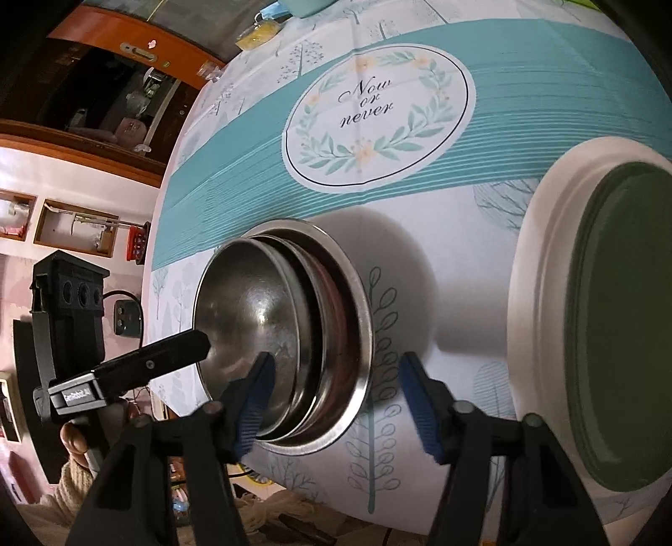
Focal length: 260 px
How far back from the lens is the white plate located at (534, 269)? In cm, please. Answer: 10.1 centimeters
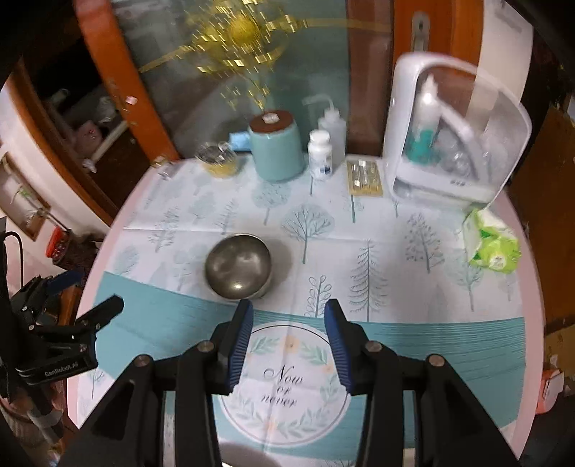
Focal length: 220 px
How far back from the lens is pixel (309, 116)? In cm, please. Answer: 42.2 centimeters
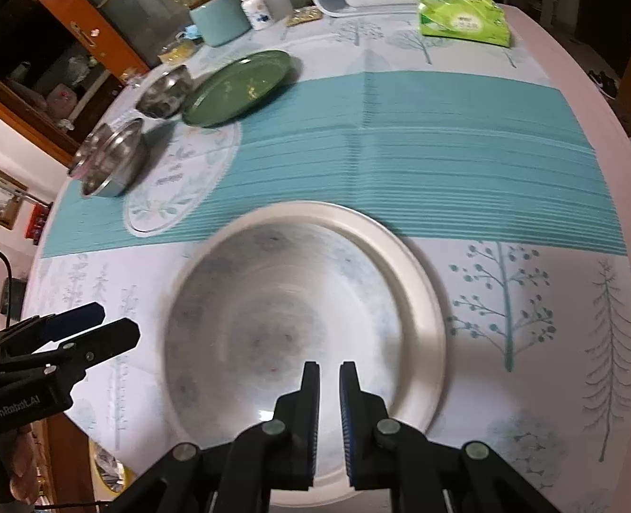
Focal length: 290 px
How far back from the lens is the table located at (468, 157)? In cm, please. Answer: 21.6 centimeters
